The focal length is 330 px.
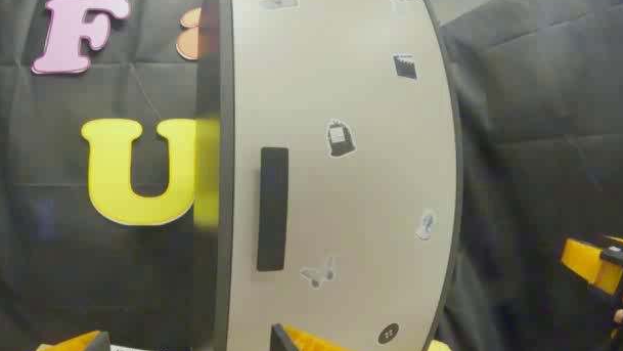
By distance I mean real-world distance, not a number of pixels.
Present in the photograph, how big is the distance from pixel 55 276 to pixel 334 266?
0.771 m

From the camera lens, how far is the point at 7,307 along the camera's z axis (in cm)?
54.6

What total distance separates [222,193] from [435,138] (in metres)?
0.344

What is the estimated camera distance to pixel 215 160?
38.7 centimetres

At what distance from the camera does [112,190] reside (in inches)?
30.05

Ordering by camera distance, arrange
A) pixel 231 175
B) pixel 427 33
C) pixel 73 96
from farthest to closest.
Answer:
pixel 73 96
pixel 427 33
pixel 231 175

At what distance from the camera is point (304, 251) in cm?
39.6

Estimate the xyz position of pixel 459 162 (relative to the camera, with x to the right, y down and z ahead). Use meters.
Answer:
(0.257, -0.024, 0.518)

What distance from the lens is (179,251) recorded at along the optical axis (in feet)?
2.741

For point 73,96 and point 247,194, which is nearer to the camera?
point 247,194

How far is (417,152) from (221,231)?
1.022ft

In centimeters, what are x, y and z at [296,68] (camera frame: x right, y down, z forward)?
(-1.2, -15.6, 40.6)

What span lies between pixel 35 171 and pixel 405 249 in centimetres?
90.4

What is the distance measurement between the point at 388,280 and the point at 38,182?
873 millimetres

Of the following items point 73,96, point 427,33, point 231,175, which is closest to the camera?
point 231,175

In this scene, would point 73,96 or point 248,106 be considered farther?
point 73,96

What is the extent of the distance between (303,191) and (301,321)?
7.65 inches

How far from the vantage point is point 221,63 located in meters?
0.370

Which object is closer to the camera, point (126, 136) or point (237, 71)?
point (237, 71)

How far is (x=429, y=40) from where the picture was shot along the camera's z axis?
519 millimetres

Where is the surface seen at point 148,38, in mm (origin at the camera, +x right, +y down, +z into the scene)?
(-482, -511, 870)

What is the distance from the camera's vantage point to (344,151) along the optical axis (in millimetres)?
424

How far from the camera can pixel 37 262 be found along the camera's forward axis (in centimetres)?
62.5
